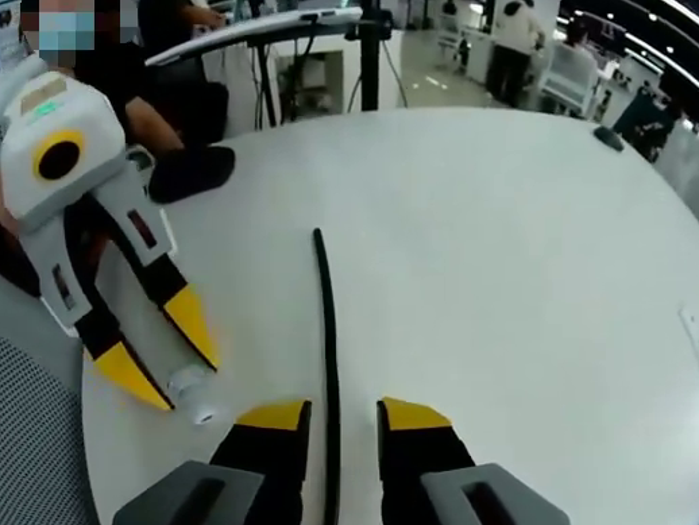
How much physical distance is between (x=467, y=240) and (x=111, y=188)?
9.88 inches

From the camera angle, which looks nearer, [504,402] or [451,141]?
[504,402]

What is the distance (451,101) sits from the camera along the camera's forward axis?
7.888 ft

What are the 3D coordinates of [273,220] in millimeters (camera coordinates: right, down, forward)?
(-62, -34, 224)

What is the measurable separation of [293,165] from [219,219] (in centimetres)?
9.7

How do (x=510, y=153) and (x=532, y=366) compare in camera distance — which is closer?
(x=532, y=366)

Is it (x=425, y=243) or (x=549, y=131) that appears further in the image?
(x=549, y=131)

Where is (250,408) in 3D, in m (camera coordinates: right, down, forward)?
(-0.053, 0.080, 0.135)

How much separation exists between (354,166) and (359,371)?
0.198 m

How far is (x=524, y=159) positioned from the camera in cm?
30.8

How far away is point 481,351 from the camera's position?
15.8 cm

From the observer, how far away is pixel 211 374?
0.146 m

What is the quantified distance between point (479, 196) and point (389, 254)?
0.401ft

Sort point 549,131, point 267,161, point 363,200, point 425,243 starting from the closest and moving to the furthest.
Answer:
point 425,243 < point 363,200 < point 267,161 < point 549,131

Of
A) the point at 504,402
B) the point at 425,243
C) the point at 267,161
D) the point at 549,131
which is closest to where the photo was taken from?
the point at 504,402

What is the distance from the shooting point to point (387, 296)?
183 millimetres

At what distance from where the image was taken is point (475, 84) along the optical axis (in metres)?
2.962

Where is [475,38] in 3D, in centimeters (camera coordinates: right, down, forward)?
(168.0, -286.9, 256.4)

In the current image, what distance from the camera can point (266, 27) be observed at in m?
0.234

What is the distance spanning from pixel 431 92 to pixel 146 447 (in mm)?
3250

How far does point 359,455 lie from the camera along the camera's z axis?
12.2 cm

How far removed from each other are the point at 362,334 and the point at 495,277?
0.109 m

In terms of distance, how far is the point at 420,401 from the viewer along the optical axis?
0.140m
